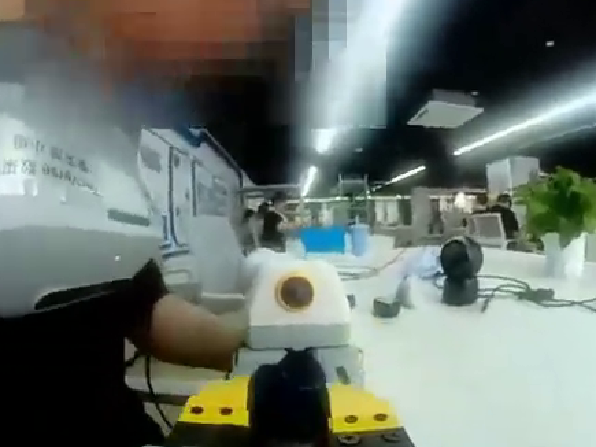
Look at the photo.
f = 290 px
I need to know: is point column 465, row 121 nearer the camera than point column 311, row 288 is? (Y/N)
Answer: N.
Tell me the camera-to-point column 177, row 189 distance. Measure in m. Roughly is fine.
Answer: About 2.9 m.
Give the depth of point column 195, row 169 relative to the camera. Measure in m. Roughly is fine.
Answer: About 3.5 m.
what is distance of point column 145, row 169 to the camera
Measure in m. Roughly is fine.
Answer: About 2.3 m.
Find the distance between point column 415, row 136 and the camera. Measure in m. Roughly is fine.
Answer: About 4.8 m.
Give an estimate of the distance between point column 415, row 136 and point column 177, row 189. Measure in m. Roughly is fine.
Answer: About 4.1 m.
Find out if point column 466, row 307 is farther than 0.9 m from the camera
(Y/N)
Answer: N.
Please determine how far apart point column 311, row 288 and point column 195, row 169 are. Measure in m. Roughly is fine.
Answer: About 3.6 m.
